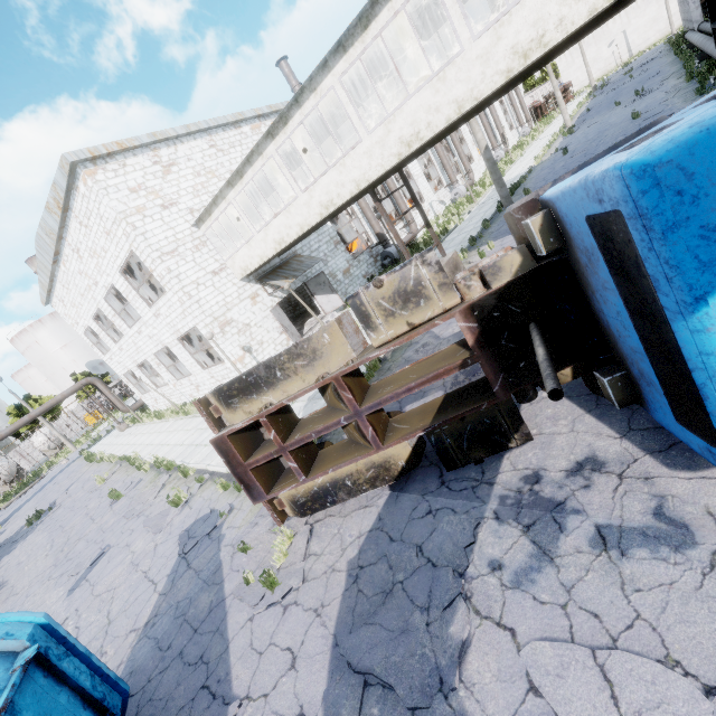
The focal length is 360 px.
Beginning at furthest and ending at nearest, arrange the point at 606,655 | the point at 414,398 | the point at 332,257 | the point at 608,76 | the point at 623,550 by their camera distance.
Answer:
the point at 608,76 → the point at 332,257 → the point at 414,398 → the point at 623,550 → the point at 606,655

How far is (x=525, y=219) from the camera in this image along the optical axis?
450cm

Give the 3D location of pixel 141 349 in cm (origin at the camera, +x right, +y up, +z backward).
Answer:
(-1343, 52, -2220)

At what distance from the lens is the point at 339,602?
15.7 ft

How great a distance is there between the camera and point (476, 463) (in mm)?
5410

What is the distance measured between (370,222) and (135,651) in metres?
22.2

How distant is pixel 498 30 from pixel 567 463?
332 inches

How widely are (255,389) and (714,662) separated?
5.64 m

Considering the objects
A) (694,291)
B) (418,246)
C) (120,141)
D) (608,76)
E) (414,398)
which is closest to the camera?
(694,291)

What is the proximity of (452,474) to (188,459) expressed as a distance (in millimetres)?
11731

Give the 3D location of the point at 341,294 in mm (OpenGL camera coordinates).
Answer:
(-975, 3799, -21516)

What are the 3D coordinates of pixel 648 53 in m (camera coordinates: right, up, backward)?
(41.56, 43.64, -51.25)

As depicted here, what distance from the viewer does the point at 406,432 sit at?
5.47m

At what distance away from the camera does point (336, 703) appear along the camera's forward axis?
12.3ft

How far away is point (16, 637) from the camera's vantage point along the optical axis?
413 cm

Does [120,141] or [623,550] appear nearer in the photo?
[623,550]

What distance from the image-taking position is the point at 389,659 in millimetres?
3768

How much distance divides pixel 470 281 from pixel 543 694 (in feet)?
13.7

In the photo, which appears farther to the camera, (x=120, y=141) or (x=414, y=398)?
(x=120, y=141)

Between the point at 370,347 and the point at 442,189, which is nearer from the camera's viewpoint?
the point at 370,347

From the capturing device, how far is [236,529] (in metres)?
7.72

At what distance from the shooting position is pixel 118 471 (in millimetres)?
19047

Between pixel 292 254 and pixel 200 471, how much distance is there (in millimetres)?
12209
